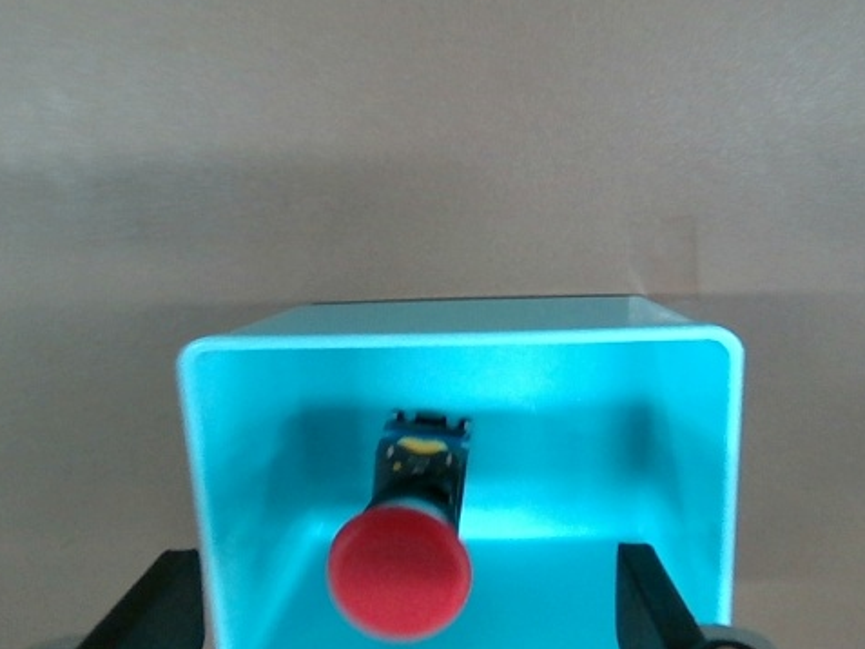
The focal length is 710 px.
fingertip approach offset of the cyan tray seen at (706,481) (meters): 0.03
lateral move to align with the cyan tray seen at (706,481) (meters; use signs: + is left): -0.08
